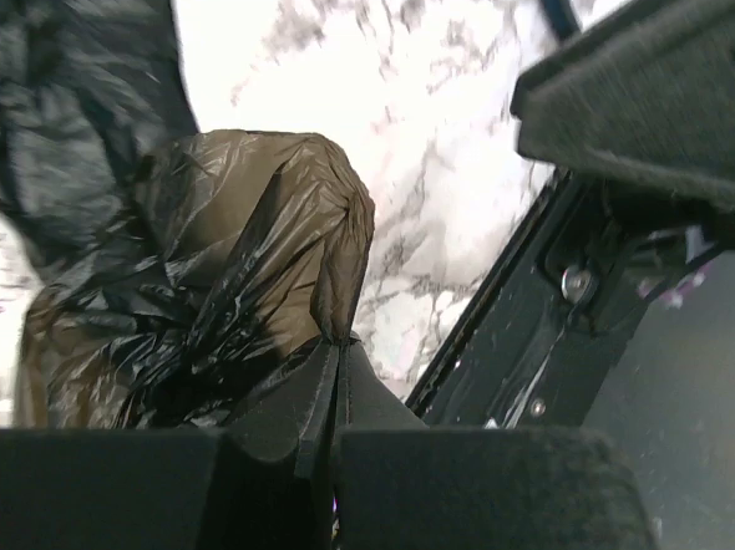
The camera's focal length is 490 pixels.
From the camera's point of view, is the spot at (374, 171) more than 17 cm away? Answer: Yes
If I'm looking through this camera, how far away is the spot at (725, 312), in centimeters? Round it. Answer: Roughly 45 cm.
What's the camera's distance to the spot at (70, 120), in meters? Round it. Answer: Depth: 0.24 m.
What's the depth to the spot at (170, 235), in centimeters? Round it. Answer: The spot at (170, 235) sits about 18 cm away.
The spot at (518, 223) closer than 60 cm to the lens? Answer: Yes
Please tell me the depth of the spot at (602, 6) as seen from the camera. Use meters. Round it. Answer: Its depth is about 0.41 m.
